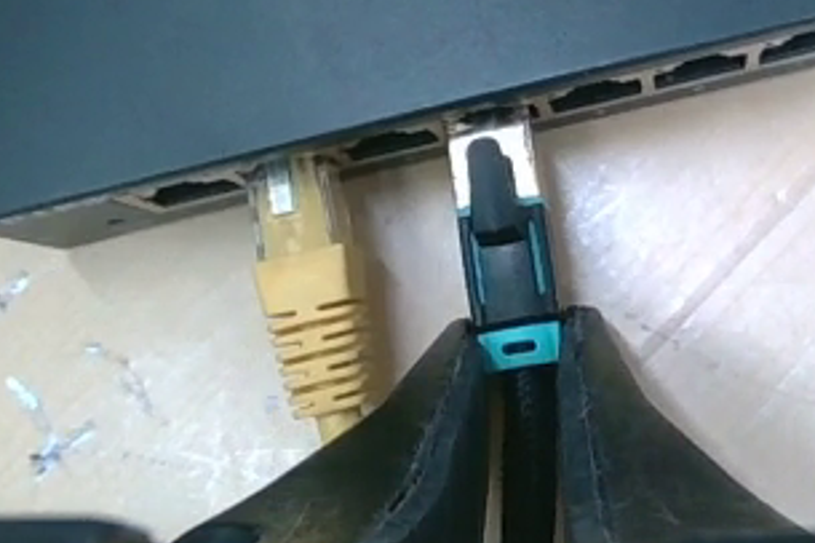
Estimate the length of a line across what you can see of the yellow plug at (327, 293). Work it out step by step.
Physical size ~ 1.3 cm
Endpoints: (263, 310), (364, 285)
Size in pixels = sqrt((364 - 263)**2 + (310 - 285)**2) = 104 px
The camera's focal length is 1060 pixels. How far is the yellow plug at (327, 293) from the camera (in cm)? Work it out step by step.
Distance = focal length * physical size / size in pixels = 1060 * 1.3 / 104 = 13.2 cm
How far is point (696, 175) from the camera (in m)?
0.147
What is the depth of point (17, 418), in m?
0.155
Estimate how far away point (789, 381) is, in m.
0.141
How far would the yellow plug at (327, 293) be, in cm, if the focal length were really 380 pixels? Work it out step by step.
Distance = focal length * physical size / size in pixels = 380 * 1.3 / 104 = 4.8 cm
